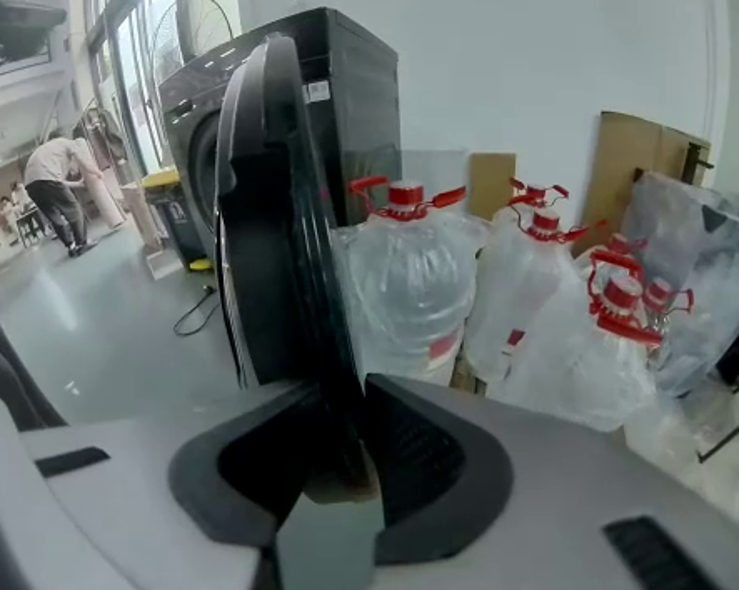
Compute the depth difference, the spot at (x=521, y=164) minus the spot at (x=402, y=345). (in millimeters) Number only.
462
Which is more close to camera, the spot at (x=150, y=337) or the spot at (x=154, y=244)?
spot at (x=150, y=337)
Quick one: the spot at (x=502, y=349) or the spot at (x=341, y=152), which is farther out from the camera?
spot at (x=502, y=349)
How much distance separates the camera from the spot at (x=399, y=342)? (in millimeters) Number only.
494
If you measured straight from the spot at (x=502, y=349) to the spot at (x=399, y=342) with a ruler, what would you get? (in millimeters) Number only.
391
